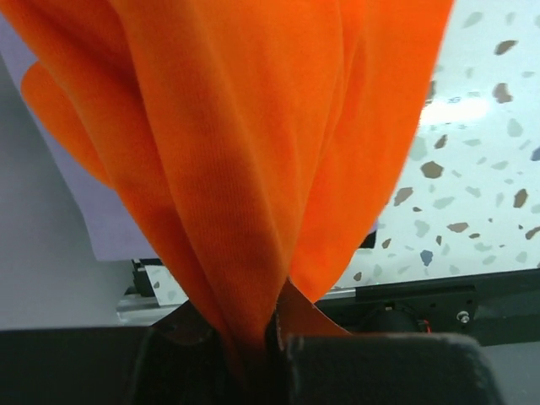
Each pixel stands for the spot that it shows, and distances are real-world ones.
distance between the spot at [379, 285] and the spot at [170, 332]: 32.7 centimetres
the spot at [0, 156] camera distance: 21.5 centimetres
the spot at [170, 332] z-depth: 7.0 centimetres
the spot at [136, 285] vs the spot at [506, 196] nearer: the spot at [506, 196]
